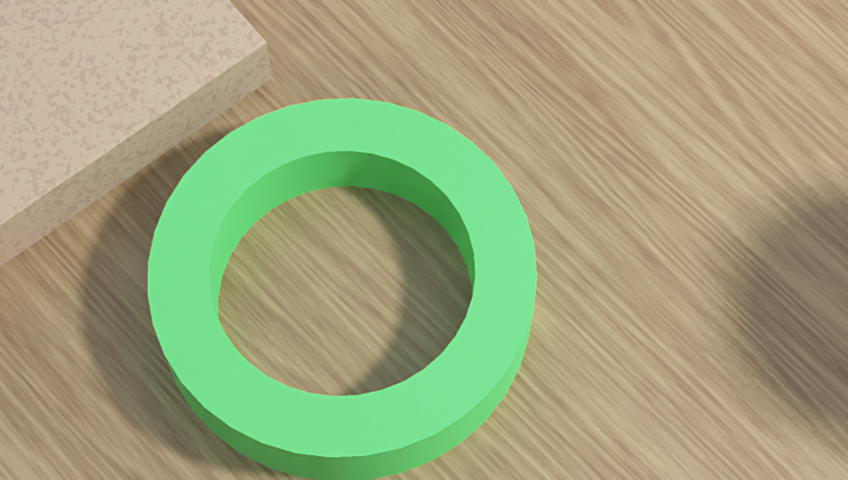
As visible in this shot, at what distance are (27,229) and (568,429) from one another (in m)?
0.170

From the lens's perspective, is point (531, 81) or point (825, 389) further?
point (531, 81)

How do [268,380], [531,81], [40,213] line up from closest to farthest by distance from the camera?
1. [268,380]
2. [40,213]
3. [531,81]

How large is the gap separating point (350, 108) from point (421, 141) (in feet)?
0.078

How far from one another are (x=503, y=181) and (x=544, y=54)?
6.3cm

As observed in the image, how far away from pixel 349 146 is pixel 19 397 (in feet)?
0.396

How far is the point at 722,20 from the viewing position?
1.810 feet

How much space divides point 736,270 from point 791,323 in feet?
0.075

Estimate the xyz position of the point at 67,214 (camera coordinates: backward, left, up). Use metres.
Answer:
(-0.519, 0.108, 0.008)

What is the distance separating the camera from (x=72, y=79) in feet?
1.690

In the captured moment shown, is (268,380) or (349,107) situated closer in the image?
(268,380)

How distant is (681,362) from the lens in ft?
1.655

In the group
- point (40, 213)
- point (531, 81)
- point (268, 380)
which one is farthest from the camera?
point (531, 81)

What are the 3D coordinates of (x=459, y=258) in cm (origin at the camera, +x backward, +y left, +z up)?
(-51.8, -1.1, -0.6)

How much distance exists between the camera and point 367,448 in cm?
46.8

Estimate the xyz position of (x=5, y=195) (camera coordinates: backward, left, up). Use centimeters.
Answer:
(-49.9, 12.2, 1.3)

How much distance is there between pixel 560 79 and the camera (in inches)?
21.36

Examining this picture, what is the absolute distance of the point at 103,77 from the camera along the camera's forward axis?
1.691ft

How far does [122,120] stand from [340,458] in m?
0.123

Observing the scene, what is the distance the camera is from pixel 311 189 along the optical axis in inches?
20.69

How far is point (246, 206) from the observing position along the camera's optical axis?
50.8 cm

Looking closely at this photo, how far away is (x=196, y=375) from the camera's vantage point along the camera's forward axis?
1.564 feet
